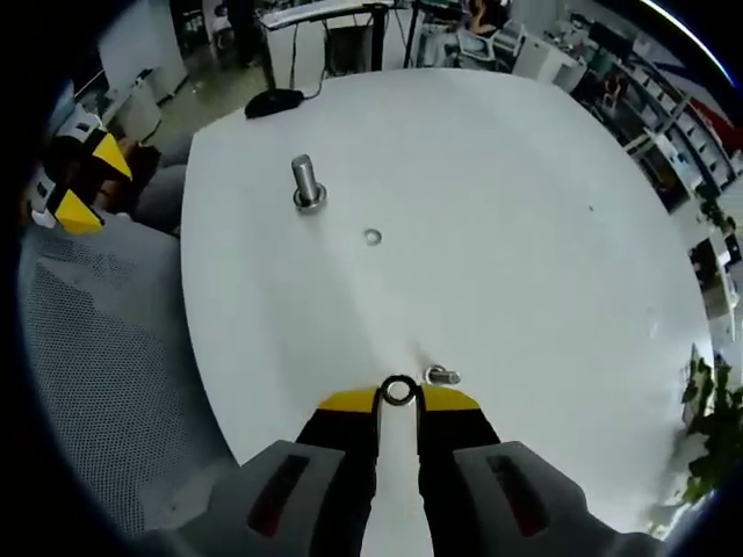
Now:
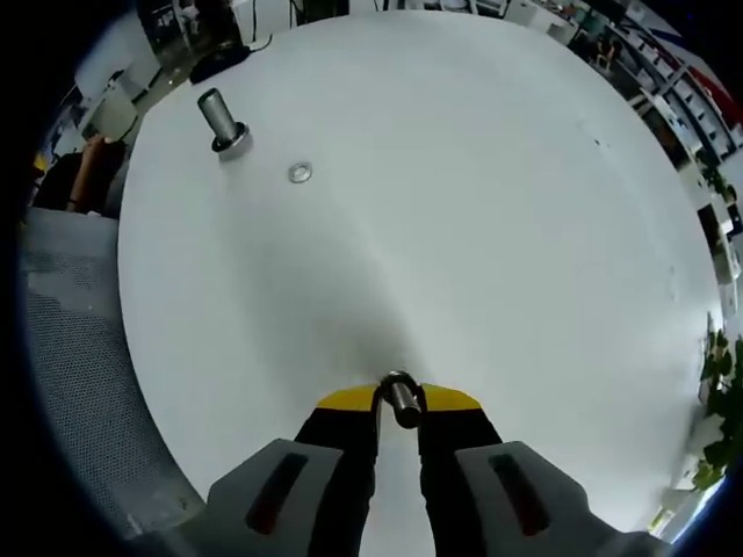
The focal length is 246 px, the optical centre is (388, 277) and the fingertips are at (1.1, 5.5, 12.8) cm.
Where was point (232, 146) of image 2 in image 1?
[313, 205]
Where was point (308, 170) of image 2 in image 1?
[378, 236]
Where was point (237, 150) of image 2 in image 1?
[315, 207]
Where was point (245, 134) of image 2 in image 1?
[323, 195]
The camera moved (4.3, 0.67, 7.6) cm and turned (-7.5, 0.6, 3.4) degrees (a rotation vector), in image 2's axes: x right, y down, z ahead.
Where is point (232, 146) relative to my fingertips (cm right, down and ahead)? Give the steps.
Same point in image 1: (313, 205)
Lens distortion: too large to triangulate
Depth by eye: about 14.9 cm
Right of the camera: about -12.7 cm
Down from the camera: about -10.7 cm
From the fingertips = (right, down, depth) - fingertips = (-12.7, -10.7, 14.9) - (1.1, 5.5, 12.8) = (-13.8, -16.2, 2.1) cm
If I closed now, would that point be between the fingertips? no
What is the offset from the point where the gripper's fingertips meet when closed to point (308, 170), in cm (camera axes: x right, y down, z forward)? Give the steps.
Same point in image 1: (378, 236)
Lens distortion: too large to triangulate
Depth by eye: about 16.3 cm
Right of the camera: about -6.0 cm
Down from the camera: about -7.9 cm
From the fingertips = (right, down, depth) - fingertips = (-6.0, -7.9, 16.3) - (1.1, 5.5, 12.8) = (-7.1, -13.4, 3.5) cm
If I closed now, would that point be between the fingertips? no
